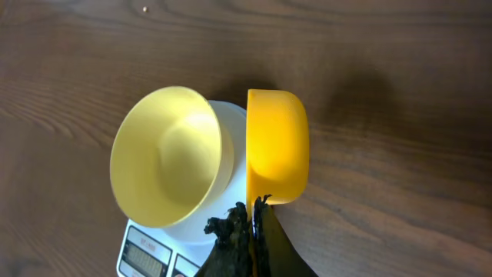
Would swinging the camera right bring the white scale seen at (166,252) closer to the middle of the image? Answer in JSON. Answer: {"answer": "no"}
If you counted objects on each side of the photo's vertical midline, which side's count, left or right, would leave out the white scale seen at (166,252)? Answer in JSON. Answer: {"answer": "right"}
